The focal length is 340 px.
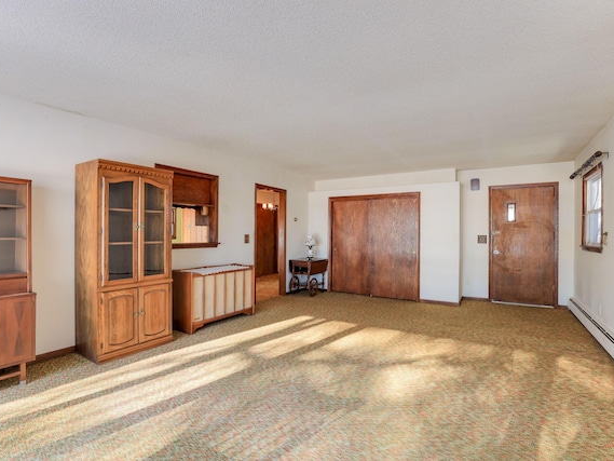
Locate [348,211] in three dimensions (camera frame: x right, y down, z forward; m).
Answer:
(0.80, -0.37, 6.67)

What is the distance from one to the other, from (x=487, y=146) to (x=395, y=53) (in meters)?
2.79

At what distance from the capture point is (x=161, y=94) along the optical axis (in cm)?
290

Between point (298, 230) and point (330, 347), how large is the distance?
341 centimetres

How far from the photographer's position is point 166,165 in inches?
166

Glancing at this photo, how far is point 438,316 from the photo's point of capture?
15.8 feet

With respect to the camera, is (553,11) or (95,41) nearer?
(553,11)

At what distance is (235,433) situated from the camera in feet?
6.79

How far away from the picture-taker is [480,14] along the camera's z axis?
1.79m

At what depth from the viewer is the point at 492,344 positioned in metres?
3.60

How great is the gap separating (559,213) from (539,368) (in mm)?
3371

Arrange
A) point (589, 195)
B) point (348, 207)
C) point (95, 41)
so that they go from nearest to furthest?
point (95, 41)
point (589, 195)
point (348, 207)

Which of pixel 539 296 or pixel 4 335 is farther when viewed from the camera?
pixel 539 296

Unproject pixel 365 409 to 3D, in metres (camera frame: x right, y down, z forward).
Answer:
(0.39, 1.21, 2.32)

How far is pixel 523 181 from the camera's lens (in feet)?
18.1

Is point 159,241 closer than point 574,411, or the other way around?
point 574,411

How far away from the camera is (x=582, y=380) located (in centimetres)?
272

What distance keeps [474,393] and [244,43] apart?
2.88m

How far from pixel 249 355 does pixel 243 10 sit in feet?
9.17

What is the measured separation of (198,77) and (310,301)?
4.10m

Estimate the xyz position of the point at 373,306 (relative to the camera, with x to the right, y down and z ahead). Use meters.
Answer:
(1.07, 1.21, 5.51)

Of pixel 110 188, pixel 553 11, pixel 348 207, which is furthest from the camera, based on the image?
pixel 348 207

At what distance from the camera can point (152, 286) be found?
11.6 feet
